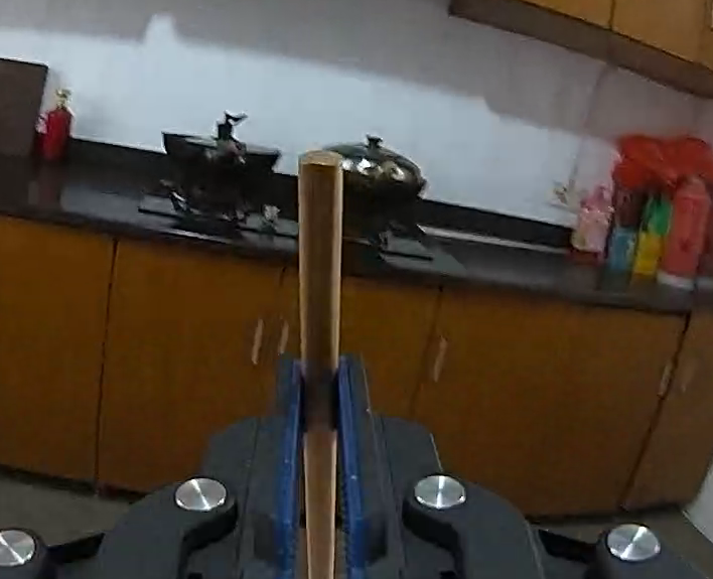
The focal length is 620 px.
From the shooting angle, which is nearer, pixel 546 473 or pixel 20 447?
pixel 20 447

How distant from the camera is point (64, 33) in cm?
162.3

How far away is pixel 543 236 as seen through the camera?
6.774 feet

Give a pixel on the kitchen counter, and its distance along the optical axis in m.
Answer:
(121, 206), 1.370 m

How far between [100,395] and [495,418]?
99.6 cm

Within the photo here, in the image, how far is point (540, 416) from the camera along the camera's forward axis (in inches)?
63.68

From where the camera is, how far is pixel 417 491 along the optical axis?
0.08 metres

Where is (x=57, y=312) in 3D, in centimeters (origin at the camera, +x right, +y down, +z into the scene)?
(-67.6, 6.6, 130.1)

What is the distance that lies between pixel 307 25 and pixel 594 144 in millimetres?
1069

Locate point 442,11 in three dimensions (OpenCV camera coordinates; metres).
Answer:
(0.283, -0.873, 1.820)

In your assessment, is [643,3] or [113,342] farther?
[643,3]

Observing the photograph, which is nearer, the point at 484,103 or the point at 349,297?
the point at 349,297

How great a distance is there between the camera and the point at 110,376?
4.490 ft

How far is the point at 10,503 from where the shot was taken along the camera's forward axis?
4.361 ft

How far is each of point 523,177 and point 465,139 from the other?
0.24m

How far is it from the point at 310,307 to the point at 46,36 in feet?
6.32

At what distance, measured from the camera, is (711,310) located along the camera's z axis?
5.395ft

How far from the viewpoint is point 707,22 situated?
1.61 meters
